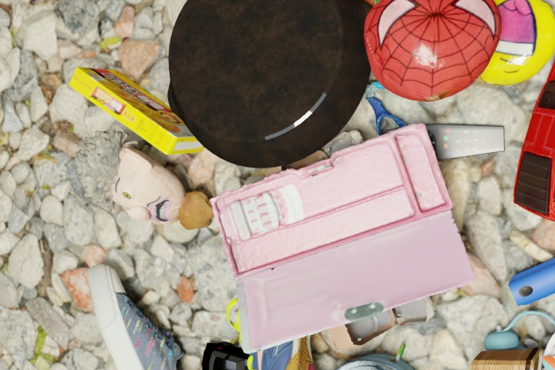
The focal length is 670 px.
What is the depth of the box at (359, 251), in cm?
65.6
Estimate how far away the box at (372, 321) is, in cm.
71.4
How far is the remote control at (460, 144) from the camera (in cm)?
70.4
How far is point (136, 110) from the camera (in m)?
0.767
